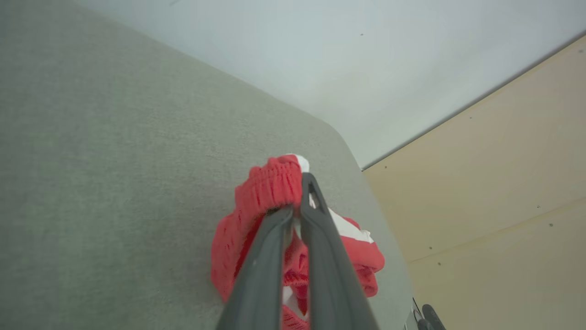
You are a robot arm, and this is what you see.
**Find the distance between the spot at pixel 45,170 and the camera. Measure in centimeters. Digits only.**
13.4

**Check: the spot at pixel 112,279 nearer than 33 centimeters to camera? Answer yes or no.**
yes

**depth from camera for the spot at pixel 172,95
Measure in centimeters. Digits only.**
26.0

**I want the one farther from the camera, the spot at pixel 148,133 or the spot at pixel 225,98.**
spot at pixel 225,98

